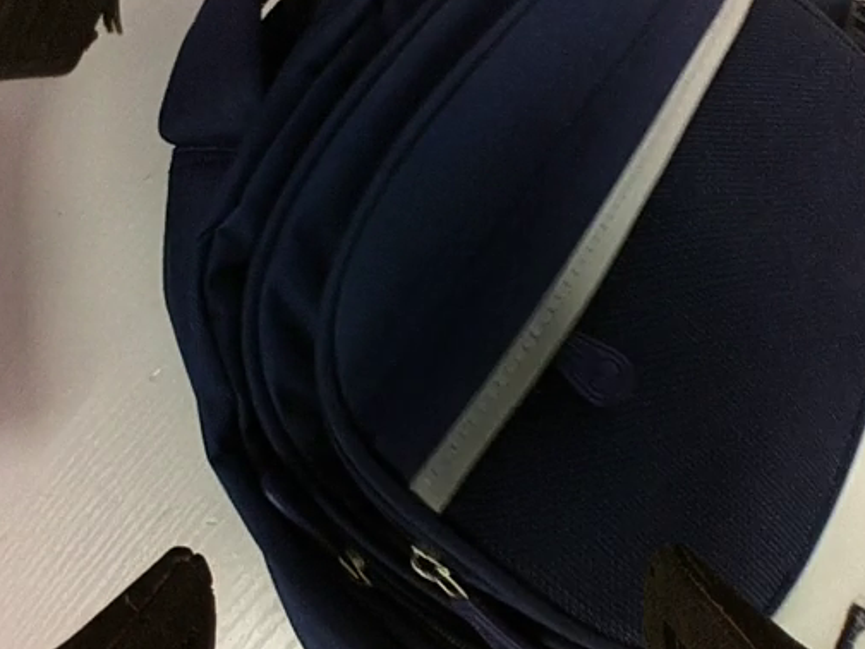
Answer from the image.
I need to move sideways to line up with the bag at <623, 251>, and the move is 5cm to the right.
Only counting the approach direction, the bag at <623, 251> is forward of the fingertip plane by 7cm.
